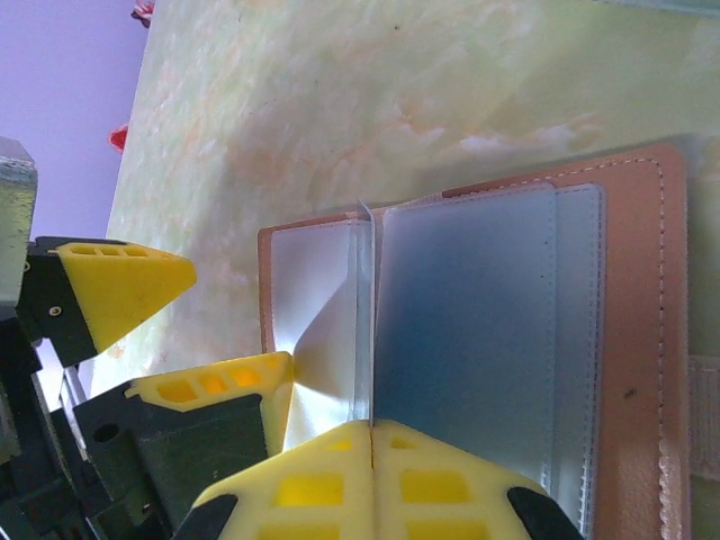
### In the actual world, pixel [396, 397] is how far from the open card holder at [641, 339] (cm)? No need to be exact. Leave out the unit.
7

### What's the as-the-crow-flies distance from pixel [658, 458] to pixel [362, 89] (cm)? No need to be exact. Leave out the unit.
16

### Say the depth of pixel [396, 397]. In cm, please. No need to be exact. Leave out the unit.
14

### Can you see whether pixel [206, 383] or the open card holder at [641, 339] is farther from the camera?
pixel [206, 383]

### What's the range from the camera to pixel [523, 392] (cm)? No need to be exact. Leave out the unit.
11

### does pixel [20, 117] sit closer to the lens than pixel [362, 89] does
No

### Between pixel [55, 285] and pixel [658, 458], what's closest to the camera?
pixel [658, 458]

